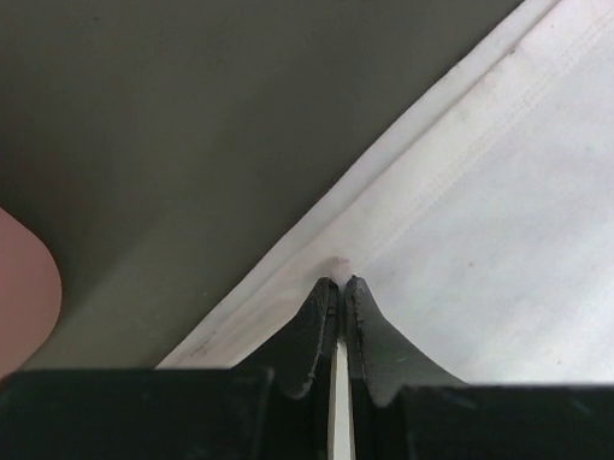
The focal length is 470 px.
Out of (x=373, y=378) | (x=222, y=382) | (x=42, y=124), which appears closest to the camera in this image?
(x=222, y=382)

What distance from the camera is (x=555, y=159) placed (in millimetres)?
168

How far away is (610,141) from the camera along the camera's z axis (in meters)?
0.17

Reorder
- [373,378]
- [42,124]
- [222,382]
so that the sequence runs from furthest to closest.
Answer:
[42,124] > [373,378] > [222,382]

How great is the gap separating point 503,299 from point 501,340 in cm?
1.6

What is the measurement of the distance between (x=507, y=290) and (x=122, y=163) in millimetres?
142

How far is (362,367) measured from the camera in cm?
7.9

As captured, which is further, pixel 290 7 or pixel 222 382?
pixel 290 7

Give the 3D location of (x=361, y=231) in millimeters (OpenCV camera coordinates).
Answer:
(19, 1, 163)

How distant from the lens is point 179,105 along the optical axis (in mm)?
152

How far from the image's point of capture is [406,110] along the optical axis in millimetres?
160

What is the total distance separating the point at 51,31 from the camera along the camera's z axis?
5.75 inches

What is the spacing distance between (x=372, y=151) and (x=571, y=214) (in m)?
0.08

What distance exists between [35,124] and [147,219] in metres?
0.04

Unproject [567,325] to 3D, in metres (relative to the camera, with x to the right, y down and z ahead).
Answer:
(0.102, 0.038, 0.177)

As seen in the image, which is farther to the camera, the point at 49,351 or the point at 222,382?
the point at 49,351

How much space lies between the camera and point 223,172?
15.6cm

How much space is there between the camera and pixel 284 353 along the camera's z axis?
8.7cm

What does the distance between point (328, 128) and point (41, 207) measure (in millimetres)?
94

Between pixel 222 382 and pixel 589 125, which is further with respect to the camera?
pixel 589 125

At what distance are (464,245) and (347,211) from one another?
0.149 feet

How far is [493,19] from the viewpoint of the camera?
16.0 centimetres

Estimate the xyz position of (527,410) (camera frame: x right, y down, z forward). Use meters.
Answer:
(0.015, 0.012, 0.031)
